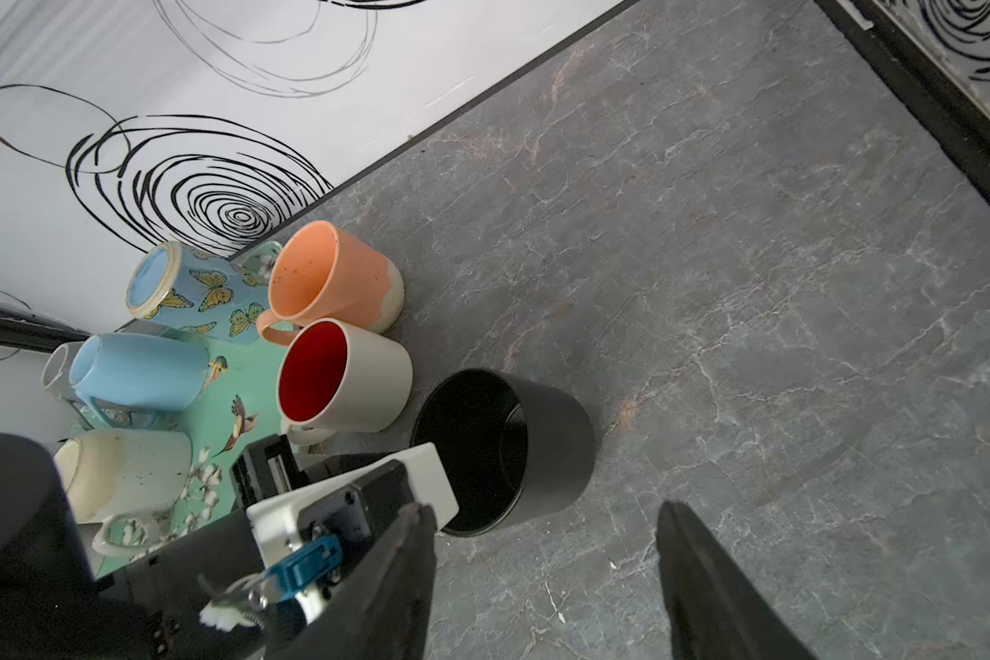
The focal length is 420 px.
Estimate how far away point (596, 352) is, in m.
0.33
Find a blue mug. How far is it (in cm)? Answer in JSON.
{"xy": [140, 371], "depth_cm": 49.0}
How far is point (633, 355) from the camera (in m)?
0.32
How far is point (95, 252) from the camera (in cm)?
62.4
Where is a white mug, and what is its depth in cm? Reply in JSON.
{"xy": [123, 470], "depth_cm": 44.4}
